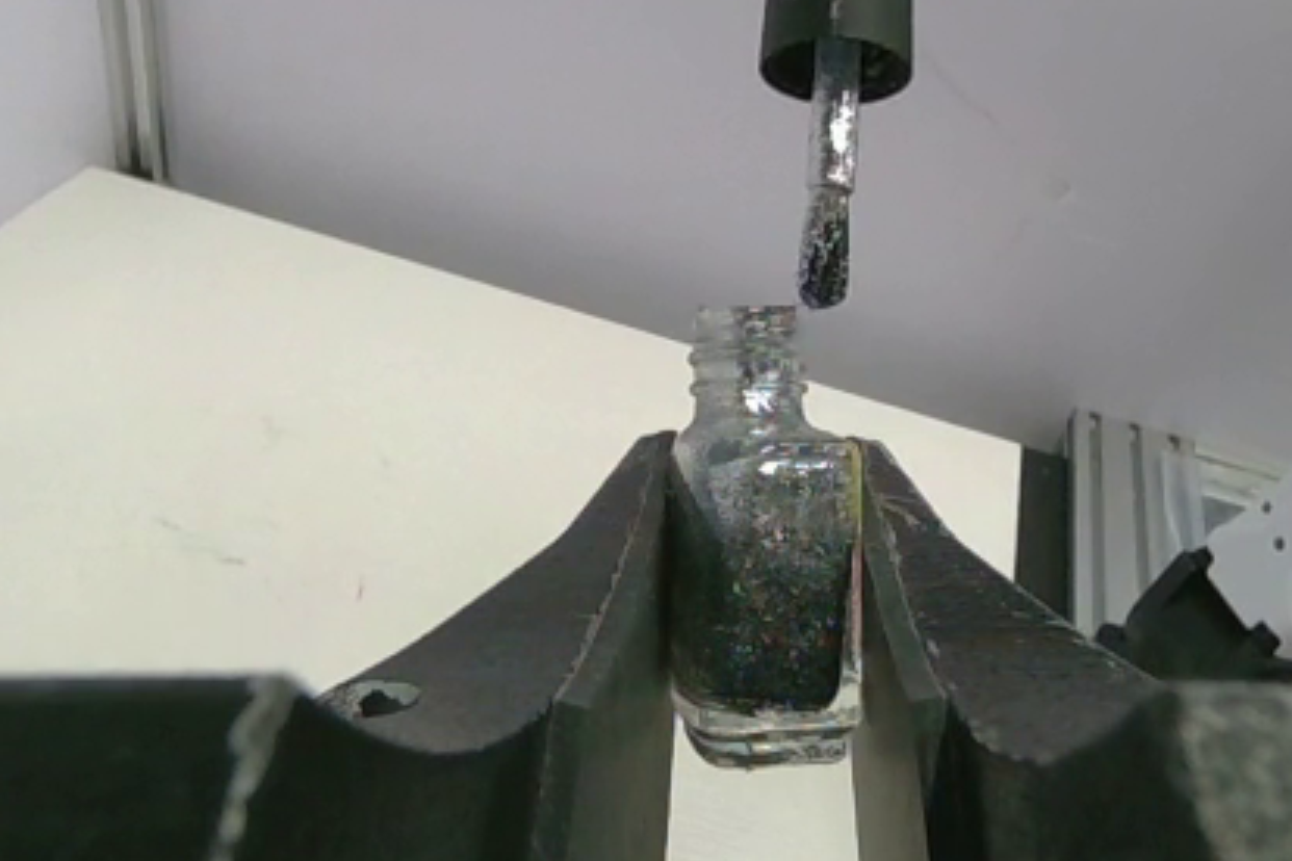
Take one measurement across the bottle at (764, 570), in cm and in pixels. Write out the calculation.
Real span ≈ 4.6 cm
Endpoints: (764, 307), (764, 762)
Apparent span = 762 − 307 = 455 px
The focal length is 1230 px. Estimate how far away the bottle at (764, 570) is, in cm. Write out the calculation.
Distance = focal length × real span / apparent span = 1230 × 4.6 / 455 = 12.4 cm
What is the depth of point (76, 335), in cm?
74.1
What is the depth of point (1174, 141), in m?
0.767
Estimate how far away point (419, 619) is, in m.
0.629
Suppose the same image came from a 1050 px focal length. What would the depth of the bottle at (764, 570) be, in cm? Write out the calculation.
Distance = focal length × real span / apparent span = 1050 × 4.6 / 455 = 10.6 cm
